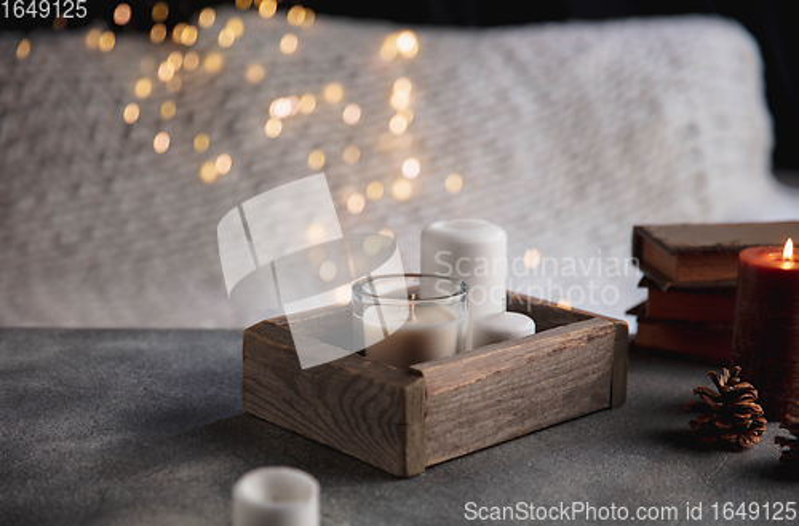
The direct distance between the white wax candle @ x=470, y=261 and the wooden box @ x=437, y=387 works out to 12.8 centimeters.
The range from the camera to the white wax candle @ x=470, y=261 is 86.4 centimeters.
The distance between the lens and the pine cone @ x=727, y=413 is 83.2 centimeters.
The distance from the clear glass candle holder @ x=409, y=317 to the pine cone @ x=727, y=413 is 23.4 centimeters.
The vector from the point at x=724, y=318 to the point at x=352, y=429 has a length of 35.9 centimeters.
Along the viewing axis, the point at x=724, y=318 lies beyond the point at x=352, y=429 by 19.0 centimeters.
